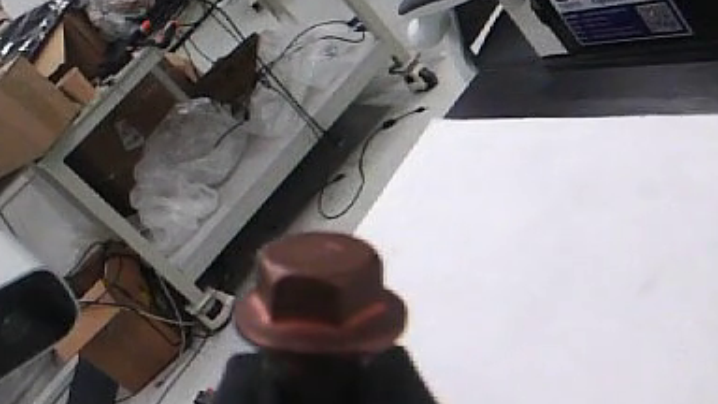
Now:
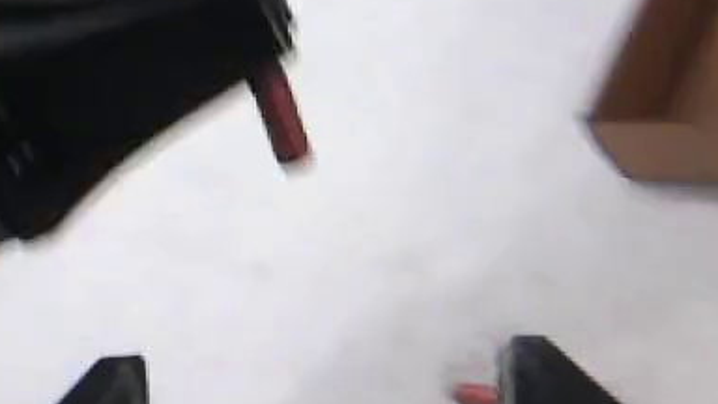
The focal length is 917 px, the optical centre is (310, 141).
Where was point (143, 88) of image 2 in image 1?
moved
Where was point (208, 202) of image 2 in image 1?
out of view
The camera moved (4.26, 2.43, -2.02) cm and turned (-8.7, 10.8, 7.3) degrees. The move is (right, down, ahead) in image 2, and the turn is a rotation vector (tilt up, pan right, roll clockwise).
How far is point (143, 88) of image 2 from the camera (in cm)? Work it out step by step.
In image 1: it moved, so can't triangulate
Depth by eye ≈ 23.8 cm
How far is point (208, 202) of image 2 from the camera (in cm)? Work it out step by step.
In image 1: out of view, so can't triangulate
Depth by eye ≈ 63.0 cm
